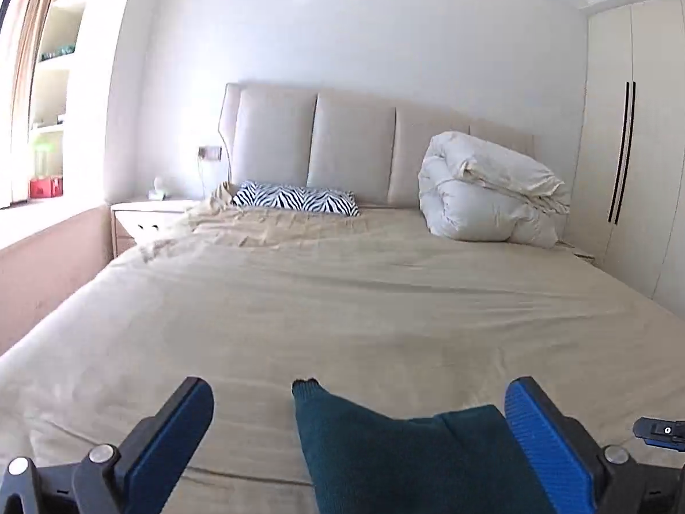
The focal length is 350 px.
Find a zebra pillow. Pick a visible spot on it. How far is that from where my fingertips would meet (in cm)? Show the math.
Where the fingertips would meet: pixel (356, 364), depth ≈ 13.1 cm
Zebra pillow: pixel (253, 195), depth ≈ 158.8 cm
Forward = object depth - fingertip depth = 158.8 - 13.1 = 145.7 cm
Right of the fingertips ≈ -48.7 cm
Down from the fingertips ≈ -40.4 cm
Total distance = √(forward² + right² + down²) = √(145.7² + (-48.7)² + (-40.4)²) = 158.8 cm
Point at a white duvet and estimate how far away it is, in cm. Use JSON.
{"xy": [480, 189], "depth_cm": 136.7}
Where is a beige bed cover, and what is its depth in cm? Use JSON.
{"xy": [410, 322], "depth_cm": 66.2}
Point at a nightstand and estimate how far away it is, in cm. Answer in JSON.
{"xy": [138, 221], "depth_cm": 158.8}
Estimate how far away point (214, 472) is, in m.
0.29
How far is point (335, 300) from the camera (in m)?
0.71
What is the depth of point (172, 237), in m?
0.97
